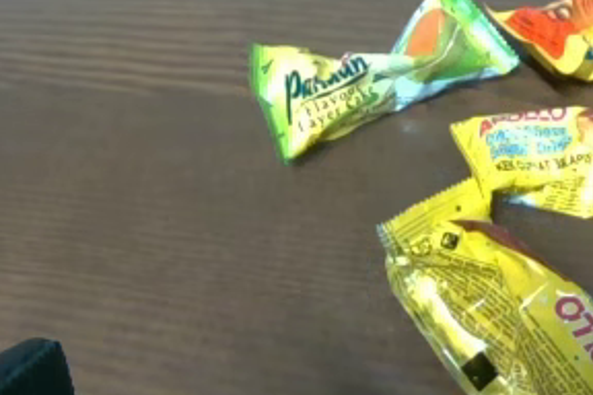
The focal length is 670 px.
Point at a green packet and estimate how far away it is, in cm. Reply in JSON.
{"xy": [322, 93], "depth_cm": 29.3}
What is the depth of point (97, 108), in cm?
33.7
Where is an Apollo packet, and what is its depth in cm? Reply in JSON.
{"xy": [579, 161], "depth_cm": 26.5}
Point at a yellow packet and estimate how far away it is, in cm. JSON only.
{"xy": [565, 381], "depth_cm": 19.9}
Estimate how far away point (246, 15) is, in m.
0.384
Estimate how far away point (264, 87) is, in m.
0.293
